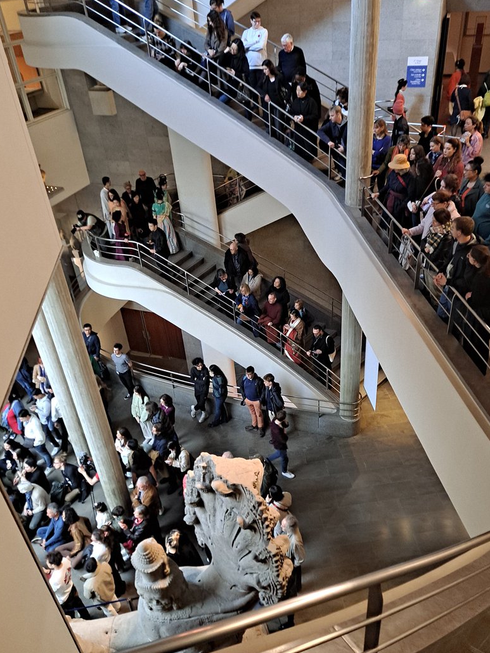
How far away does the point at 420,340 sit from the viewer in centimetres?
445

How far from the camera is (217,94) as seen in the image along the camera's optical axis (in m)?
8.13

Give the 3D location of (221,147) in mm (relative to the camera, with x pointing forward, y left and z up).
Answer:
(8201, 368, 2840)

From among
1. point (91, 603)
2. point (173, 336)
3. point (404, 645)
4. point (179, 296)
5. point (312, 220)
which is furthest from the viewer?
point (173, 336)

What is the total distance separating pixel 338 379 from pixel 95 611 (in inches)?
204

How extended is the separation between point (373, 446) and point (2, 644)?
273 inches

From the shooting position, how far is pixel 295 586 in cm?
561

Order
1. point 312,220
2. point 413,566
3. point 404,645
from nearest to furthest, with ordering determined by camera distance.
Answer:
point 413,566
point 404,645
point 312,220

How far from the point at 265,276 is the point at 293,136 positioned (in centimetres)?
445

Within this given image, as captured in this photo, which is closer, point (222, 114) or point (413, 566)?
point (413, 566)

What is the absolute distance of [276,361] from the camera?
9023 millimetres

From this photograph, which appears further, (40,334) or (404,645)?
(40,334)

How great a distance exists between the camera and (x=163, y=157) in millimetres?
11722

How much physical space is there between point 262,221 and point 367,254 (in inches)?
217

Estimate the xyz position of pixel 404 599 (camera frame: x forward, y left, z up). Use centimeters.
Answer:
(211, -65, -112)

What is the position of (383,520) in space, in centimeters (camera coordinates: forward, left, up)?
(721, -194, -272)

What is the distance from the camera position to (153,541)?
11.9 feet

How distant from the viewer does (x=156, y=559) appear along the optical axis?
3.54m

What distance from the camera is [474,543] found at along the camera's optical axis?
1.91 meters

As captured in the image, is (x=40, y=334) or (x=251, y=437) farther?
(x=251, y=437)

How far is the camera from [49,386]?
9.18 m

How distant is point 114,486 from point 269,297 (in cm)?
377

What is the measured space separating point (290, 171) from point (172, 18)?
4016mm
